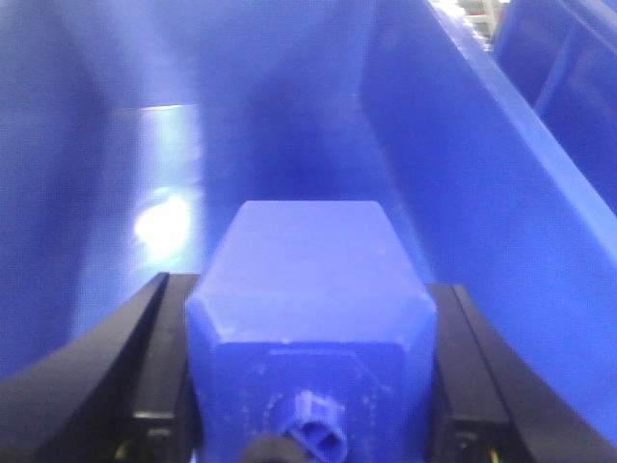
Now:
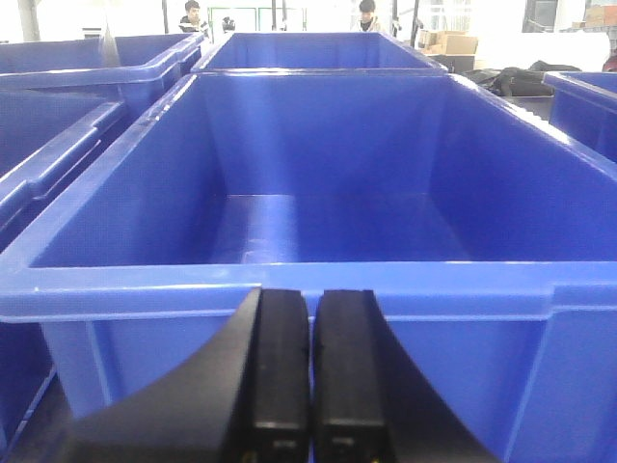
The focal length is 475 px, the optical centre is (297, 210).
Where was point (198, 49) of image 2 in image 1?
out of view
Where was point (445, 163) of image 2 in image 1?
[379, 68]
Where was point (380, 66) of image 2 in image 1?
out of view
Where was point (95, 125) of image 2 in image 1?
out of view
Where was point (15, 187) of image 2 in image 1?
out of view
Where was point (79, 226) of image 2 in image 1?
out of view
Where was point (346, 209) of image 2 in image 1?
[262, 127]
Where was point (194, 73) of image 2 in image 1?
out of view
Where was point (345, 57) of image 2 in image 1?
out of view
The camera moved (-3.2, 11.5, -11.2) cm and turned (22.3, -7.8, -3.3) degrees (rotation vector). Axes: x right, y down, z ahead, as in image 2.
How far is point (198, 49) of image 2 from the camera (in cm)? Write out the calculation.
Match in image 1: out of view, so can't triangulate
Depth by eye ~ 72.1 cm
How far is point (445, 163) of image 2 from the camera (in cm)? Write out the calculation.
Match in image 1: (379, 68)
Lens distortion: small
With the camera's turn undone = (379, 68) rotated by (-22.3, 7.8, 3.3) degrees = (447, 263)
Shift in y = 263 - 163 = 100 px
Pixels from centre = 263 - 210 = 53 px
Depth = (focal length * move down - pixels from centre * move ahead) / shift = (475 * 11.5 - 53 * (-11.2)) / 100 = (5462.5 - (-593.6)) / 100 = 6056.1 / 100 = 60.6 cm
